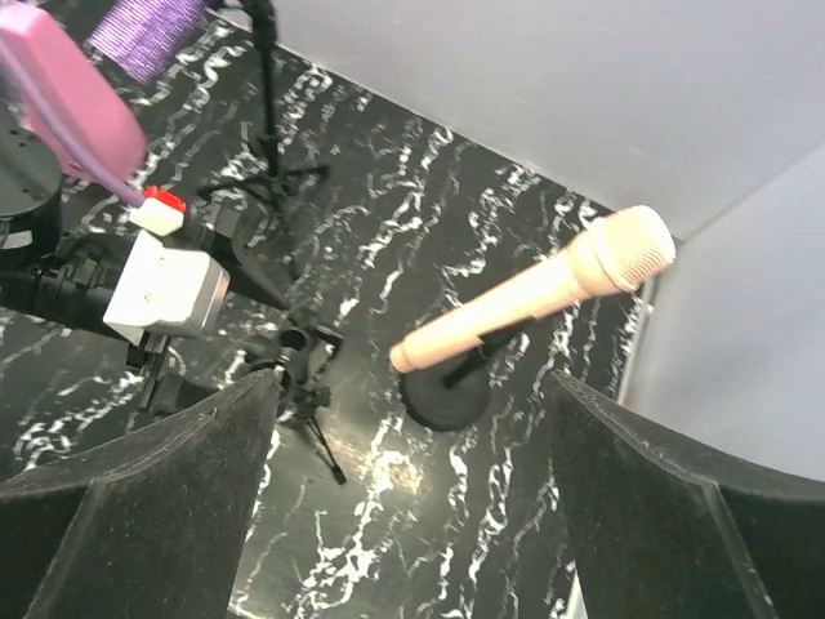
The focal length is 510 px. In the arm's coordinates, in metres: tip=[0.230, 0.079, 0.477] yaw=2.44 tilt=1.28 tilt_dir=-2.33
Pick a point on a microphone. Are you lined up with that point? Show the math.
Microphone: at (625, 245)
Spot straight below the gripper: (330, 492)
Offset right in the picture ≈ 0.147 m
Offset up in the picture ≈ 0.115 m
Picture right, in the arm's axes = (cos(yaw), sin(yaw)) = (cos(2.44), sin(2.44)) = (-0.764, 0.645)
Picture up, in the arm's axes = (-sin(yaw), cos(yaw)) = (-0.645, -0.764)
Move = offset right × picture right + offset up × picture up = 0.147 × (-0.764, 0.645) + 0.115 × (-0.645, -0.764) = (-0.186, 0.007) m
New position = tip + move = (0.230, 0.079) + (-0.186, 0.007) = (0.044, 0.086) m
Distance to move = √((-0.186)² + 0.007²) = 0.186 m
Lined up (within 0.02 m)? 0.186 ≥ 0.02, so no
